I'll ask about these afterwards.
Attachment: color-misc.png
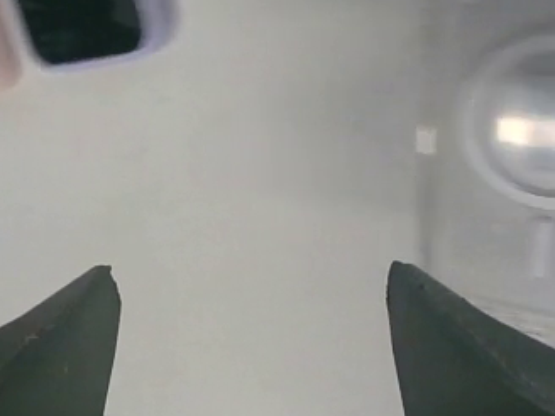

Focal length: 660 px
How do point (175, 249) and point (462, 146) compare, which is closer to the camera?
point (462, 146)
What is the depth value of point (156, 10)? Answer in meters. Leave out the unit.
0.237
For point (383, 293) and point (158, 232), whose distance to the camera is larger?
point (158, 232)
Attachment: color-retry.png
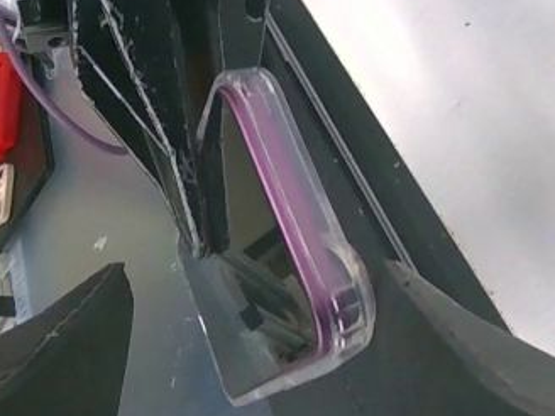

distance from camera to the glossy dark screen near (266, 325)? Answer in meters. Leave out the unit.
0.184
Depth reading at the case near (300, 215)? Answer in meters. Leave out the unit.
0.149
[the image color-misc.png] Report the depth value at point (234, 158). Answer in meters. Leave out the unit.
0.256
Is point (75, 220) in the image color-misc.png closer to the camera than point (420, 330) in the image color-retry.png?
No.
